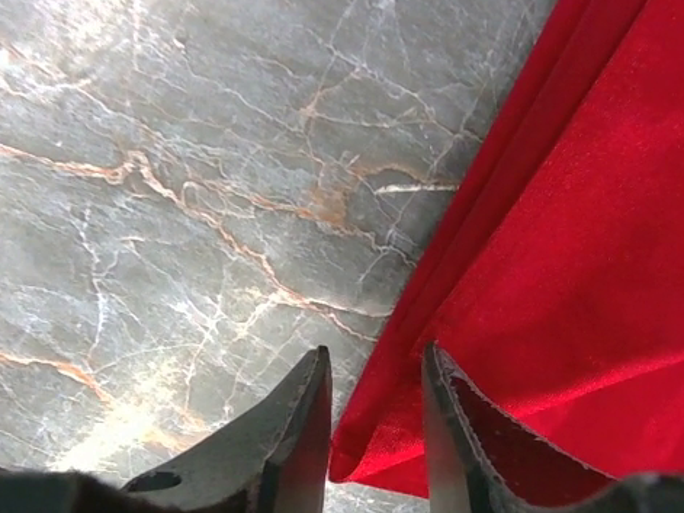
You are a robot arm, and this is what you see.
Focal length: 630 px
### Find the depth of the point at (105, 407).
~185 mm

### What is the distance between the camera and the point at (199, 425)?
~187 mm

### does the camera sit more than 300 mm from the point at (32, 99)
no

